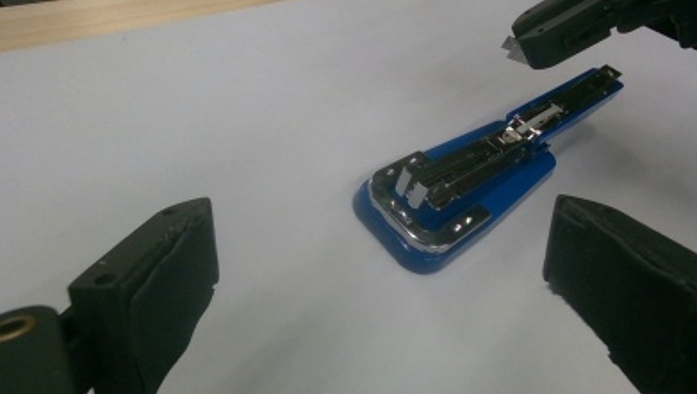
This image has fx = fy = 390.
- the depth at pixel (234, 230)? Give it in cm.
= 18.1
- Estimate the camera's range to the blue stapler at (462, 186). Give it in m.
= 0.190
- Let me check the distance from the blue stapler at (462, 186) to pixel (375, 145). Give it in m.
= 0.067
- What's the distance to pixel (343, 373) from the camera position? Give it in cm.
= 15.0
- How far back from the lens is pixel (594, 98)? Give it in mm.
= 254
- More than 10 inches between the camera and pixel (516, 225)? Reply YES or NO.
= NO
